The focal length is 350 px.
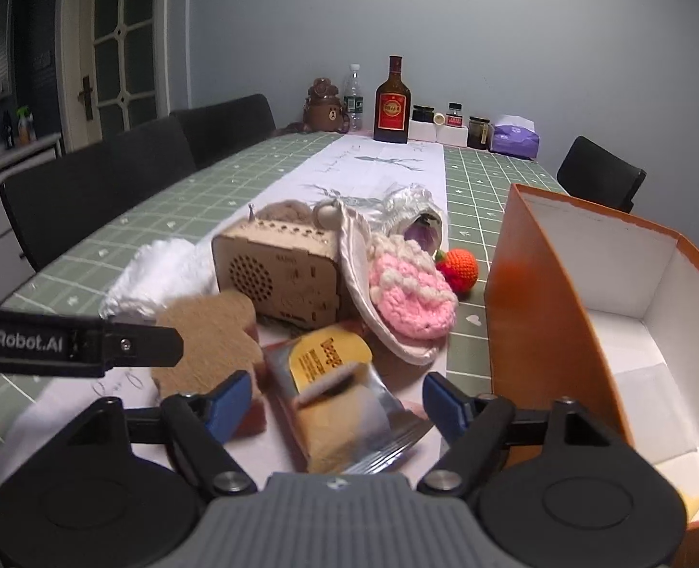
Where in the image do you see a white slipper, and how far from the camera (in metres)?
(368,308), 0.212 metres

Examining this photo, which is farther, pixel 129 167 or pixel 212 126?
pixel 212 126

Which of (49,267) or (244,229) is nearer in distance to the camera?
(244,229)

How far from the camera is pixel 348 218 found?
0.255 meters

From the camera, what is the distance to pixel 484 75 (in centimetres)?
92.6

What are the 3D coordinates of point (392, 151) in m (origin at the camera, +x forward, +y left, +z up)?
(0.846, -0.106, 0.327)

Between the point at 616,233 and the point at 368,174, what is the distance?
1.563 feet

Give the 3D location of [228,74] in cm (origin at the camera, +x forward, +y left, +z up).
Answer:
(109.1, 43.2, 76.3)

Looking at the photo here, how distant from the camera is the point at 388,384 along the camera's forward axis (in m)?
0.246

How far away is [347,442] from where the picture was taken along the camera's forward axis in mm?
166

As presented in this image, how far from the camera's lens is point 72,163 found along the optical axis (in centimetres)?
41.3

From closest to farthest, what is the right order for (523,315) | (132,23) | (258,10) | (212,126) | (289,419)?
(289,419) < (523,315) < (212,126) < (258,10) < (132,23)

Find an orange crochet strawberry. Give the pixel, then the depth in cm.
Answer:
(462, 268), 32.5 cm

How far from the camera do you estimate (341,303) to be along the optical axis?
0.865 feet

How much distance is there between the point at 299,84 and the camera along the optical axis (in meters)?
1.070

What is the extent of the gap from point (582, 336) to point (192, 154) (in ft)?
2.488

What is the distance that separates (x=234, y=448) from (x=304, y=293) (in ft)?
0.407

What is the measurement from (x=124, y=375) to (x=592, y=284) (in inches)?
17.32

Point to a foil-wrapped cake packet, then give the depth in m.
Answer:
(344,401), 0.180 m

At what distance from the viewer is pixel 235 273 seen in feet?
0.938

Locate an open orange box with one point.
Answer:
(599, 333)

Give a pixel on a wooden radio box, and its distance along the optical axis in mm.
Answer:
(277, 276), 270 mm
